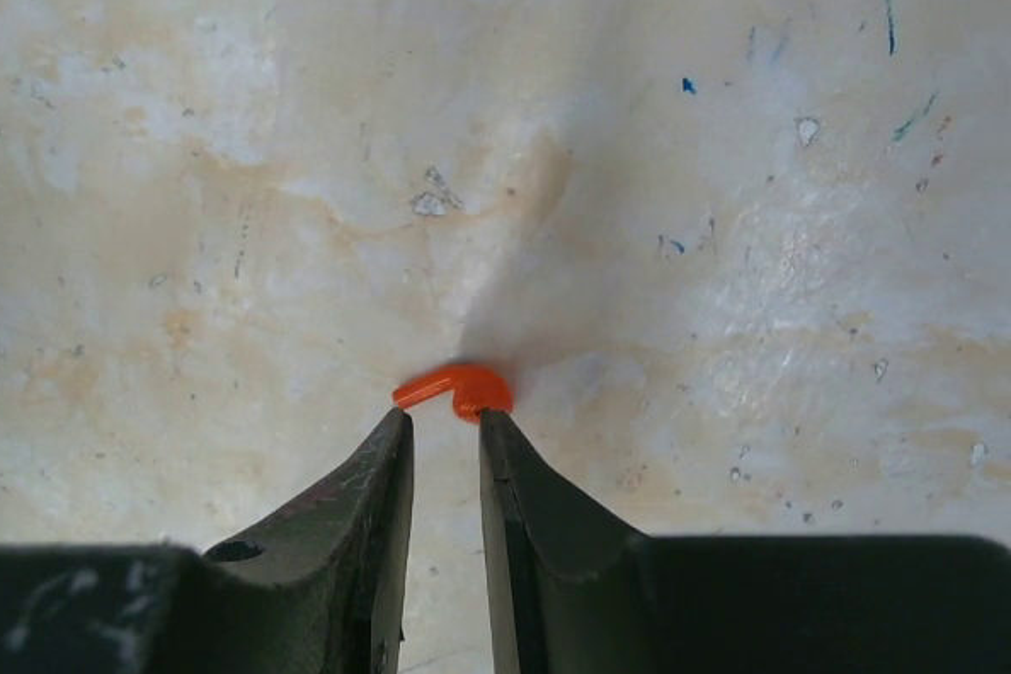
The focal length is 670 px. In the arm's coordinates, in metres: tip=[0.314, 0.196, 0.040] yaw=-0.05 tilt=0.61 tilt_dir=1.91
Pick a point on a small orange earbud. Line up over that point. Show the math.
Small orange earbud: pixel (475, 387)
Spot straight below the gripper: (474, 380)
Offset right in the picture ≈ 0.000 m
Offset up in the picture ≈ -0.002 m
Picture right, in the arm's axes = (cos(yaw), sin(yaw)) = (cos(-0.05), sin(-0.05)) = (0.999, -0.050)
Picture up, in the arm's axes = (-sin(yaw), cos(yaw)) = (0.050, 0.999)
Move = offset right × picture right + offset up × picture up = 0.000 × (0.999, -0.050) + (-0.002) × (0.050, 0.999) = (0.000, -0.002) m
Goal = tip + move = (0.314, 0.196) + (0.000, -0.002) = (0.314, 0.194) m
Length of the move = √(0.000² + (-0.002)²) = 0.002 m
Already lined up (within 0.02 m)? 0.002 < 0.02, so yes
